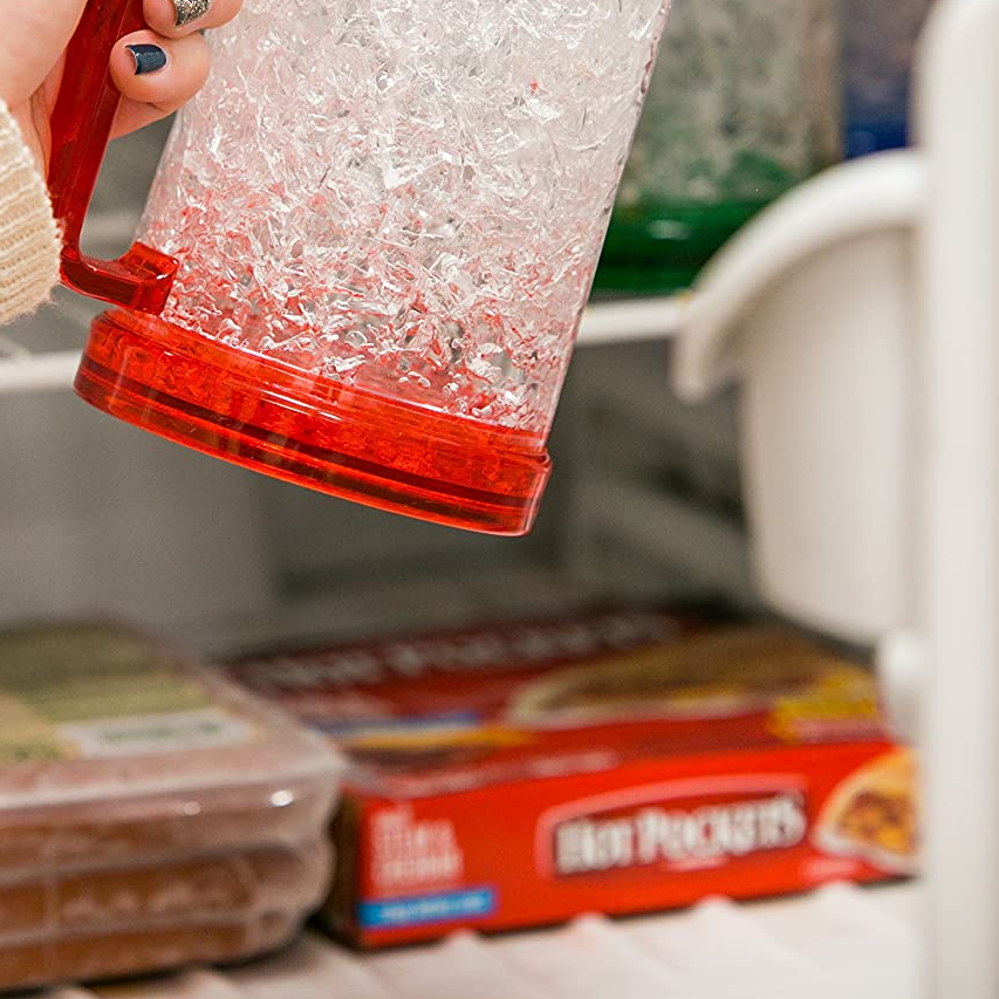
Q1. Let me know the depth of the frozen food box at (x=597, y=771).
A1. 86.6 cm.

Q2. What's the straight distance from the frozen food box at (x=597, y=771) over to the freezer gel mug at (x=389, y=115)?
A2. 29.9 cm.

Q3. How far back from the lens is the freezer gel mug at (x=389, y=115)?
A3. 63.3 cm.

Q4. Which object has the greater depth, the surface at (x=342, y=615) or the surface at (x=157, y=340)?
A4. The surface at (x=342, y=615).

Q5. Tell me the distance between the camera and the surface at (x=191, y=618).
A5. 104.1 cm.

Q6. Can you tell how far the surface at (x=122, y=452) is from the camera?
A6. 103.1 cm.

